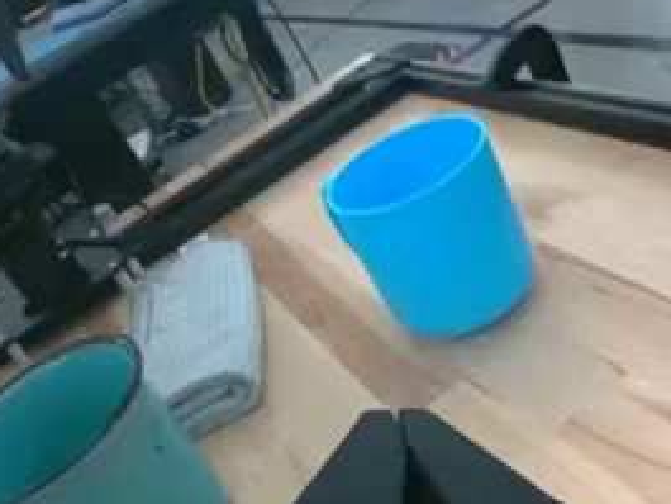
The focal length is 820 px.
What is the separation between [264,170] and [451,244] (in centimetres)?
37.9

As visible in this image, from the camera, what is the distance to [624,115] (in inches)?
20.46

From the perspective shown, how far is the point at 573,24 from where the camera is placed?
318.4cm

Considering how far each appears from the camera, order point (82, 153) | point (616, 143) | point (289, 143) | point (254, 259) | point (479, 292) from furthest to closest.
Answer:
point (82, 153) → point (289, 143) → point (254, 259) → point (616, 143) → point (479, 292)

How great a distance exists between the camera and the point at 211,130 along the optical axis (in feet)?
11.348

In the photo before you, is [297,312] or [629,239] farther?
[297,312]

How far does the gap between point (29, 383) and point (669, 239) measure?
1.087ft

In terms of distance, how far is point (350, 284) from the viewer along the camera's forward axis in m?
0.531

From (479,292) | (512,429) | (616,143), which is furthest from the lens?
(616,143)

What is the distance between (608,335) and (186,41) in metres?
0.838

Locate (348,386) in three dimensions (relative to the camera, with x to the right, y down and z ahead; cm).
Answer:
(0.7, 7.3, 44.5)

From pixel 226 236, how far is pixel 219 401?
25.2 centimetres

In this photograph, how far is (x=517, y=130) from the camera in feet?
1.979

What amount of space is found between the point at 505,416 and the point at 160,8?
842 mm

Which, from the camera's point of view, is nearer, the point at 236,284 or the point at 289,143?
the point at 236,284

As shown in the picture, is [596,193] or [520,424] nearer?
[520,424]

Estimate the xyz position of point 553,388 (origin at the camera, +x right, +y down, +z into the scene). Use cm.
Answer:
(9.8, 6.2, 37.2)

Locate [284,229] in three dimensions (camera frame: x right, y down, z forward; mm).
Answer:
(-40, -17, 652)

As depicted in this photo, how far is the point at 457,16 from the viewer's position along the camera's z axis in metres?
3.838

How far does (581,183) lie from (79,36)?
0.744 meters

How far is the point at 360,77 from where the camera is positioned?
799 millimetres

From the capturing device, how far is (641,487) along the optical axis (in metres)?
0.308

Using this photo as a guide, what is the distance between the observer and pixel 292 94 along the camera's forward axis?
1.588 meters
